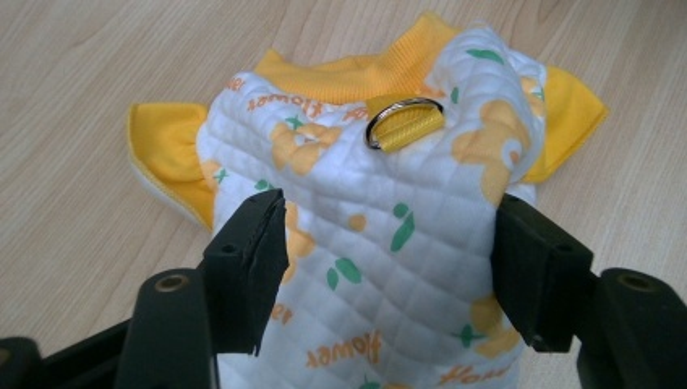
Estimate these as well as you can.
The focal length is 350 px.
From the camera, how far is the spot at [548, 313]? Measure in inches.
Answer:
That's 2.7 inches.
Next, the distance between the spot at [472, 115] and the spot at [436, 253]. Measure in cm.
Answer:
3.9 centimeters or so.
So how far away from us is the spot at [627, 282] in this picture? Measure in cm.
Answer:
Approximately 6.4 centimeters.
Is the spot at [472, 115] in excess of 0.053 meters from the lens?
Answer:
yes
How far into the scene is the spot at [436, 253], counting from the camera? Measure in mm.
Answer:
Looks like 93 millimeters.
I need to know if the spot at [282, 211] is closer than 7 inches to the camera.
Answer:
yes
